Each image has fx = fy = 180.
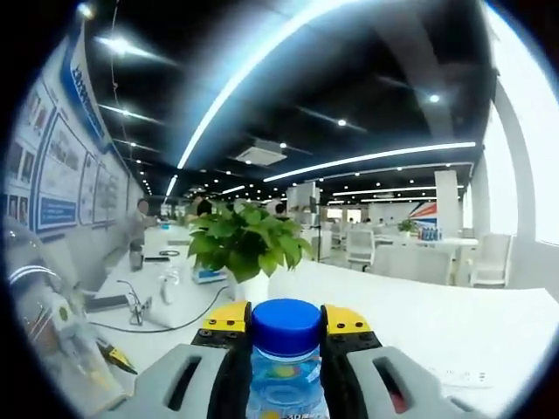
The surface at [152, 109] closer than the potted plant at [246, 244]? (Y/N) N
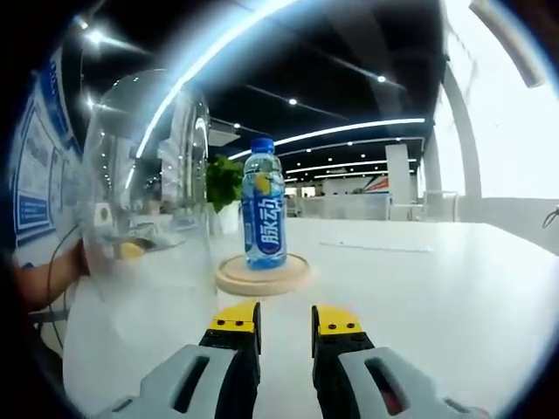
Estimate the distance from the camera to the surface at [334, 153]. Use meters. 4.82 meters
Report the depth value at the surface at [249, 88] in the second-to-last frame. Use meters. 2.19 meters
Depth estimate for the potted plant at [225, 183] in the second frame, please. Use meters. 0.64 meters
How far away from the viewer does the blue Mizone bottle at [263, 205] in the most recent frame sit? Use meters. 0.27 meters
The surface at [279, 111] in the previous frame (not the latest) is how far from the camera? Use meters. 2.71 meters
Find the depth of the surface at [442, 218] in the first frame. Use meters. 3.26 meters
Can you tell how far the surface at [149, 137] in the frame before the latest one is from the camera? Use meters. 2.96 meters
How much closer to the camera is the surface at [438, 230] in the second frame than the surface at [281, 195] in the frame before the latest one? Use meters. 4.57 meters
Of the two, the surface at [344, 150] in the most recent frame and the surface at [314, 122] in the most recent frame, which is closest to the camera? the surface at [314, 122] in the most recent frame
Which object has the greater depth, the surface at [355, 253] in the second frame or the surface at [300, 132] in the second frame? the surface at [300, 132] in the second frame
